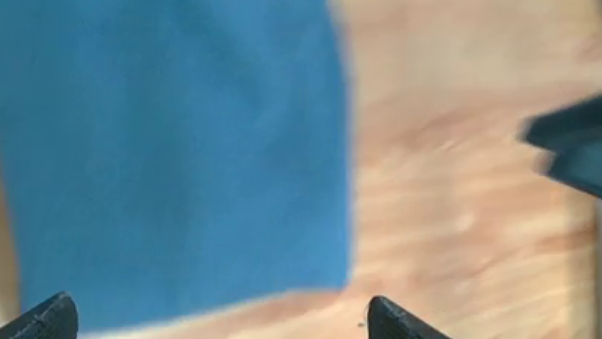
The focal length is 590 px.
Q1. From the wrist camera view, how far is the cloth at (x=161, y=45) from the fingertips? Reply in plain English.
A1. Estimated at 6.5 inches.

